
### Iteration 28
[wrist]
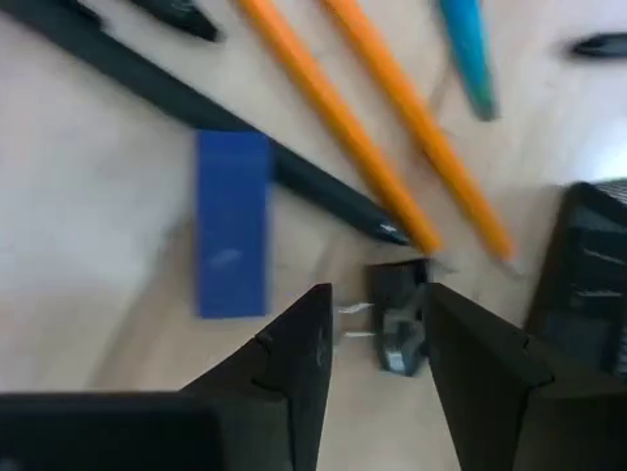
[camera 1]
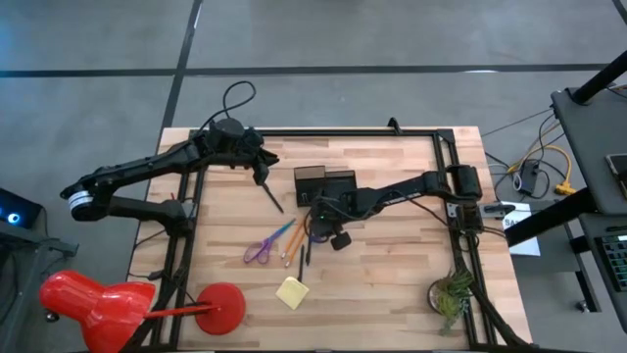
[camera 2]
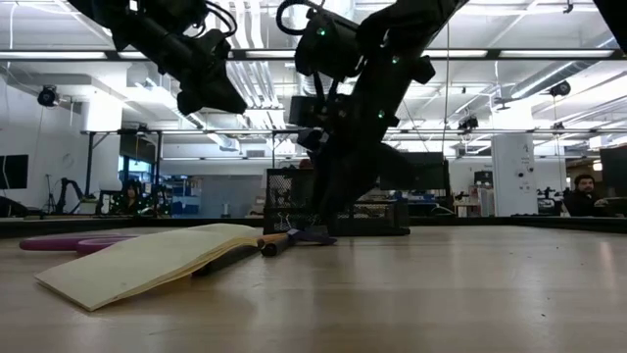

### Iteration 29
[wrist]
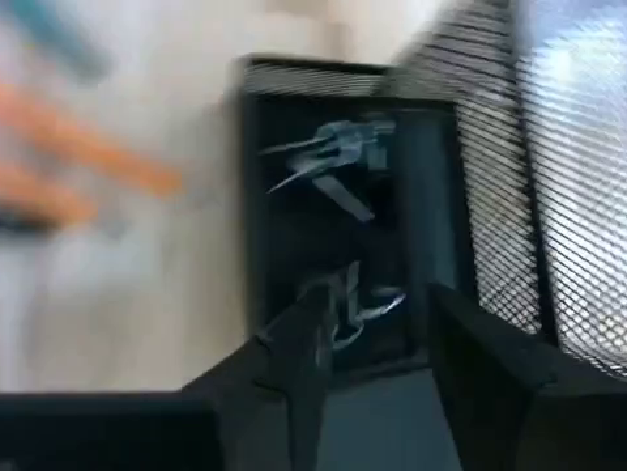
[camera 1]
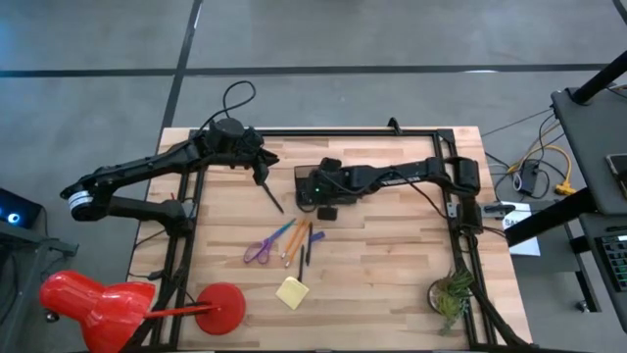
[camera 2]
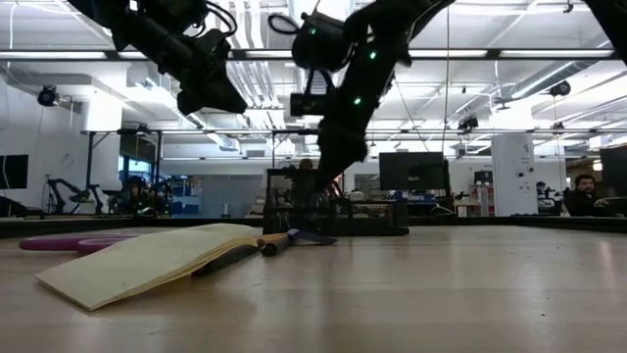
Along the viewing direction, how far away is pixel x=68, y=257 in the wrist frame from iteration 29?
5.9 inches
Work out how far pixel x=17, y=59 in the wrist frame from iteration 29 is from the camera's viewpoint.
5.9 inches
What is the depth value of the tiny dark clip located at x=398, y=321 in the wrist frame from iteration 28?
5.0 inches
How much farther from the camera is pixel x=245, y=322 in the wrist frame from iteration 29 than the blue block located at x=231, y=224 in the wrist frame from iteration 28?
2.1 inches
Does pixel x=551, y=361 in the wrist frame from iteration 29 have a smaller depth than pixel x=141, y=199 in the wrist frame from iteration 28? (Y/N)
Y
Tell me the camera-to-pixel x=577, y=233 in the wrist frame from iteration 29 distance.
8.7 inches
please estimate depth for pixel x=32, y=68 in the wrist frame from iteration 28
4.5 inches
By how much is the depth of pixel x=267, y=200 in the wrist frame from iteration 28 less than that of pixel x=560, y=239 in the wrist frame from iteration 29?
4.0 inches
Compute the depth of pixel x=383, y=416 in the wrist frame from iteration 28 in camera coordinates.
5.3 inches
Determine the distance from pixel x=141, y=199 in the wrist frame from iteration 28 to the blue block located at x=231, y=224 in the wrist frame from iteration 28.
1.1 inches
